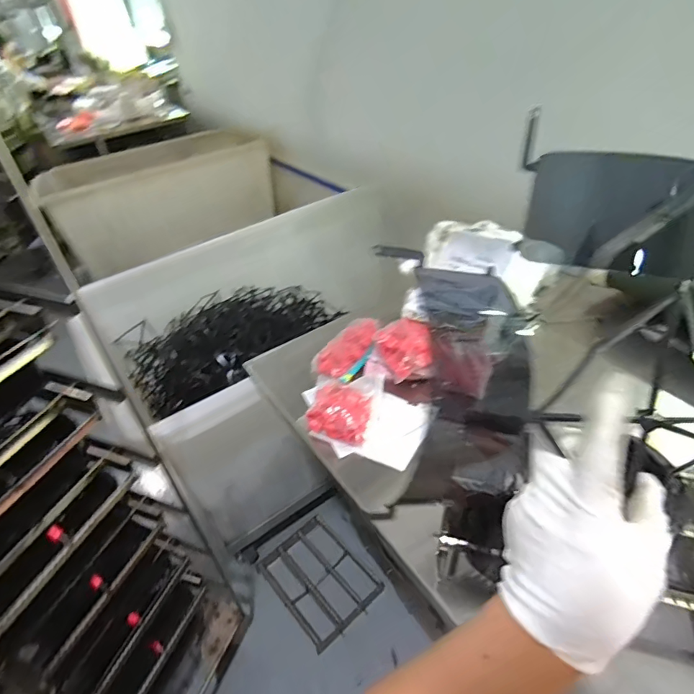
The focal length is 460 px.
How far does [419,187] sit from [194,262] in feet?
3.017

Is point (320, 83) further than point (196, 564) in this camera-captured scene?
Yes

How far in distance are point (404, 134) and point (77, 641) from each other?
1.709 meters

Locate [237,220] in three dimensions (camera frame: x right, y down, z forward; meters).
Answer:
(-0.655, -0.754, 2.758)

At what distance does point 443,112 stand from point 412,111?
0.114 metres

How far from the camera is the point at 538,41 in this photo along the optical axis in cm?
119.9

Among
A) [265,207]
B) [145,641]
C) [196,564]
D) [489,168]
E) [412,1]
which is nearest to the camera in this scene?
[145,641]

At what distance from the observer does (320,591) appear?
133.7 centimetres

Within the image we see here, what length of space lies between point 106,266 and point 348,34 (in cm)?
174.9

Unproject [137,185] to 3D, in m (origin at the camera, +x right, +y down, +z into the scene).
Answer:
(-1.101, -0.848, 2.424)

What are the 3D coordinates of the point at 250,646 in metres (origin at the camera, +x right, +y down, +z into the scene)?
(-0.255, 0.792, 1.224)

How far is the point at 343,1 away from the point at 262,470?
1.443 meters

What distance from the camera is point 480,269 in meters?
0.907

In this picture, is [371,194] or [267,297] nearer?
[267,297]

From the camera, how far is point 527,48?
1.235 meters

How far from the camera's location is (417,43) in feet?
4.661

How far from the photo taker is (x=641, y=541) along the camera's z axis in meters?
0.268

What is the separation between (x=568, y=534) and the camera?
25.8 centimetres

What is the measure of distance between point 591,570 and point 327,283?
168.0cm

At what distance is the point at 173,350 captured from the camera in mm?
1507

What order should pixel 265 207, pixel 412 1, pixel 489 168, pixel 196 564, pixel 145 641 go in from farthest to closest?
pixel 265 207 → pixel 489 168 → pixel 412 1 → pixel 196 564 → pixel 145 641

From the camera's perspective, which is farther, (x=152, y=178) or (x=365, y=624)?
(x=152, y=178)

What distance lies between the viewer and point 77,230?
234.6 cm
